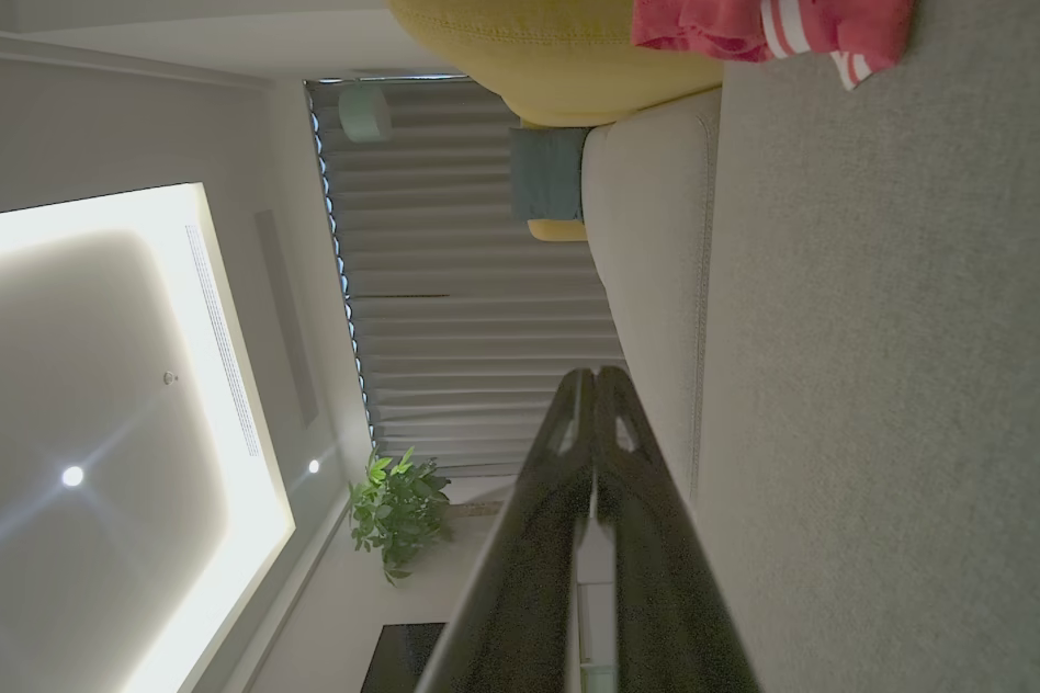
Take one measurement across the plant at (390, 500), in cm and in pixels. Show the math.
Physical span ~ 62.2 cm
Edge pixels: (367, 474), (431, 544)
Span in pixels = sqrt((431 - 367)**2 + (544 - 474)**2) = 95 px
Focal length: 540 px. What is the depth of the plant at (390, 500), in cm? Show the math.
Depth = focal length * physical span / span in pixels = 540 * 62.2 / 95 = 353.6 cm
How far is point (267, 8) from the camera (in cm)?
166.8
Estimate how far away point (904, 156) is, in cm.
17.1
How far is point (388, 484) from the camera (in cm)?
349.0
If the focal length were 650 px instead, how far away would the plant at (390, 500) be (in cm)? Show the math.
Depth = focal length * physical span / span in pixels = 650 * 62.2 / 95 = 425.6 cm
